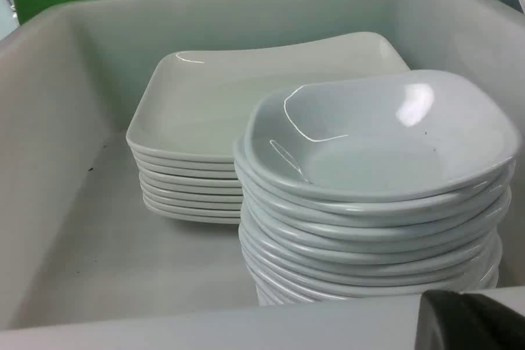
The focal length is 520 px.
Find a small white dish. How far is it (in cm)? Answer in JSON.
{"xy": [397, 136], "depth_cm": 28.0}
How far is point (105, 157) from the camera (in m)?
0.536
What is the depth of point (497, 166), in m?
0.205
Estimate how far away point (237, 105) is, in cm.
46.2
